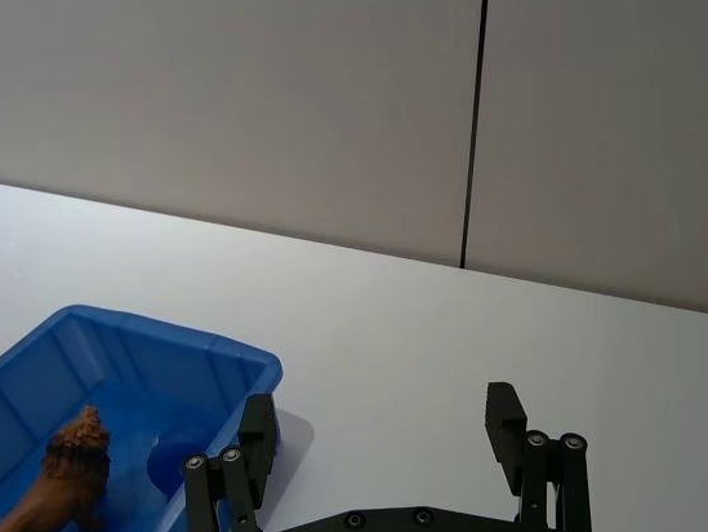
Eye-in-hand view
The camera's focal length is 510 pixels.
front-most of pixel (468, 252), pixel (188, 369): Pixel (188, 369)
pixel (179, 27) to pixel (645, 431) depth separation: 143 millimeters
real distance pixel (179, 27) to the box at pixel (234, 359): 334 millimeters
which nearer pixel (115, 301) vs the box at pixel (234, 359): The box at pixel (234, 359)
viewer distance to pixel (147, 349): 349 millimeters
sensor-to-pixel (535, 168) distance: 418 millimeters
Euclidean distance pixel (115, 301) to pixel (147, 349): 164 millimeters
